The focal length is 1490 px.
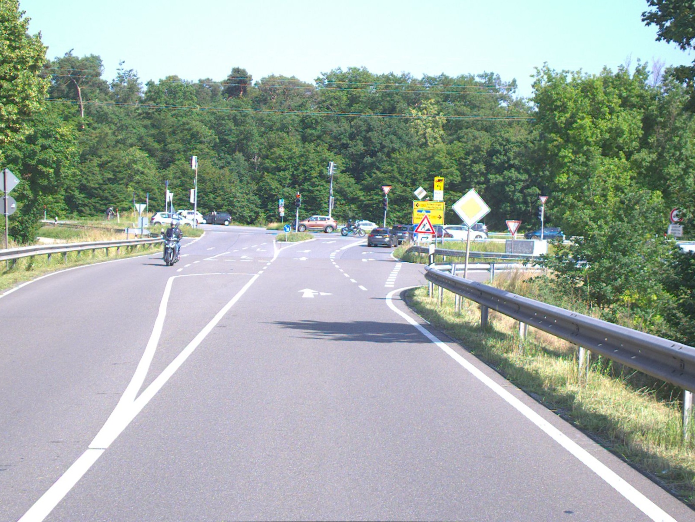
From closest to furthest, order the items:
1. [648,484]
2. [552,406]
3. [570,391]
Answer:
[648,484] → [552,406] → [570,391]

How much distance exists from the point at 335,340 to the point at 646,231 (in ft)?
63.3

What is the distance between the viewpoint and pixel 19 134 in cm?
4059

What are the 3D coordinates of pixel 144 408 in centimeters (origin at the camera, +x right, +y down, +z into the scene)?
(-172, 124, 1261)

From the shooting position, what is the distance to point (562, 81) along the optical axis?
68.1m

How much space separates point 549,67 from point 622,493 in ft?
203

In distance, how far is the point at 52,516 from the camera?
791 centimetres

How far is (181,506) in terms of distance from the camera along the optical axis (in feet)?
27.4

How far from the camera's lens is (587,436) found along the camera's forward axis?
11351 millimetres

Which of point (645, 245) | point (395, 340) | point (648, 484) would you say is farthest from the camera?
point (645, 245)

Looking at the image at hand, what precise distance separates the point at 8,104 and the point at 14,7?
10.9ft

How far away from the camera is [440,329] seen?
22957mm

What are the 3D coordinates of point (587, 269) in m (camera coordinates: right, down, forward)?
(6.22, 0.23, 38.74)

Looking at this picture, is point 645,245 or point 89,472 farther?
point 645,245

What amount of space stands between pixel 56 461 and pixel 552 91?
6162 cm

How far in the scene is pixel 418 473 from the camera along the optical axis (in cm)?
957

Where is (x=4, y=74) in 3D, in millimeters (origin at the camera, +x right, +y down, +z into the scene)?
(-9030, -4859, 39046)

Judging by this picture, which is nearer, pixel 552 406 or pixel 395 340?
pixel 552 406

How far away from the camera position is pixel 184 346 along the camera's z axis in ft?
62.1

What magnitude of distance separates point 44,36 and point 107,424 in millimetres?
31572

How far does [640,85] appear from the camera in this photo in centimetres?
6888

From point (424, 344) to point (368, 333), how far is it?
2122 mm
